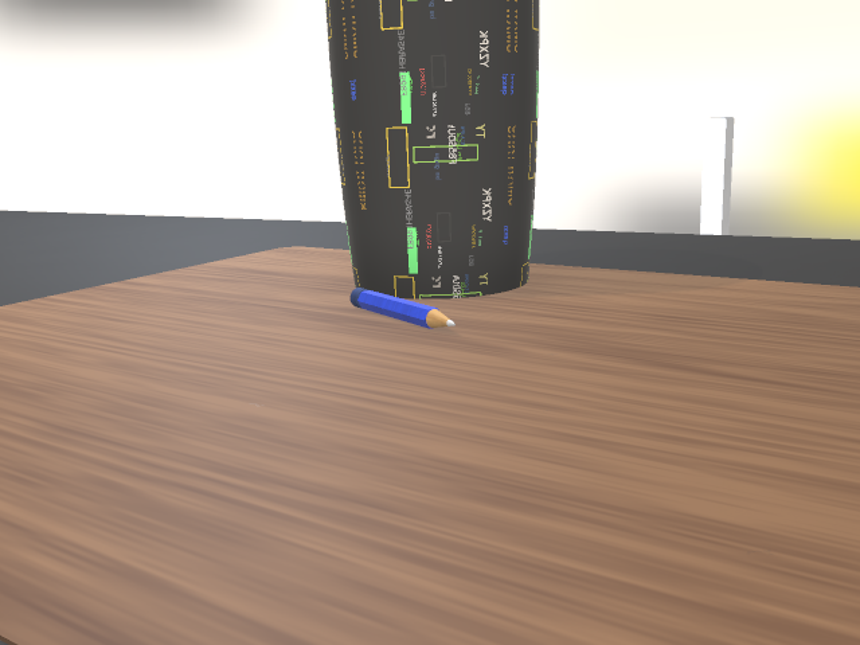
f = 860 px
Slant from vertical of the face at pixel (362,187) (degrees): 3
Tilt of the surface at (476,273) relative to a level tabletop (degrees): 85
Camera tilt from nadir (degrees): 76
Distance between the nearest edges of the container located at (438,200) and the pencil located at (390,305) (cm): 2.2
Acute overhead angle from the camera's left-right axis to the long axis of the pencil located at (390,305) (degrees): 54
